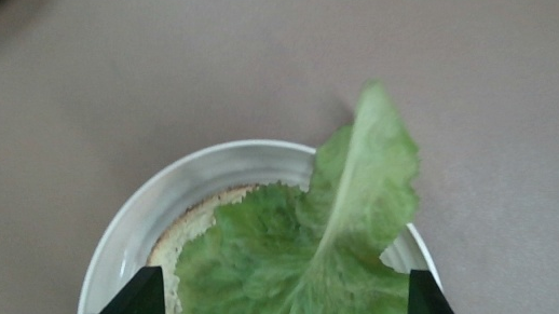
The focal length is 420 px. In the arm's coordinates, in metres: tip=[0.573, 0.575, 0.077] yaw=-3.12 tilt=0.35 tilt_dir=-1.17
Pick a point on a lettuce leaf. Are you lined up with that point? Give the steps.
Lettuce leaf: pixel (289, 296)
Spot straight below the gripper: (302, 271)
Offset right in the image ~ -0.006 m
Offset up in the image ~ -0.011 m
Image right, in the arm's axes = (cos(yaw), sin(yaw)) = (cos(-3.12), sin(-3.12)) = (-1.000, -0.022)
Image up, in the arm's axes = (-sin(yaw), cos(yaw)) = (0.022, -1.000)
Move = offset right * image right + offset up * image up = -0.006 * (-1.000, -0.022) + (-0.011) * (0.022, -1.000) = (0.006, 0.011) m
New position = tip + move = (0.573, 0.575) + (0.006, 0.011) = (0.579, 0.586) m
Length of the move = sqrt(0.006**2 + 0.011**2) = 0.013 m
Lined up (within 0.02 m)? 0.013 < 0.02, so yes
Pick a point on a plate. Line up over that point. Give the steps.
Plate: pixel (203, 174)
Spot straight below the gripper: (302, 271)
Offset right in the image ~ -0.062 m
Offset up in the image ~ 0.049 m
Image right, in the arm's axes = (cos(yaw), sin(yaw)) = (cos(-3.12), sin(-3.12)) = (-1.000, -0.022)
Image up, in the arm's axes = (-sin(yaw), cos(yaw)) = (0.022, -1.000)
Move = offset right * image right + offset up * image up = -0.062 * (-1.000, -0.022) + 0.049 * (0.022, -1.000) = (0.063, -0.048) m
New position = tip + move = (0.573, 0.575) + (0.063, -0.048) = (0.636, 0.527) m
Length of the move = sqrt(0.063**2 + (-0.048)**2) = 0.079 m
Lined up before the move (within 0.02 m)? 0.079 >= 0.02, so no
